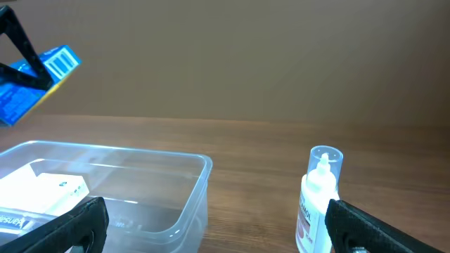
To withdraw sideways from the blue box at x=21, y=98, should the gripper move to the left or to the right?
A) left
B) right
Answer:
B
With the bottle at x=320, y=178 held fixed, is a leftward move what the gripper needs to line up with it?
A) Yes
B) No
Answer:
B
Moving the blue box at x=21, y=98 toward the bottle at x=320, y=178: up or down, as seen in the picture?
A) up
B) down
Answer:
B
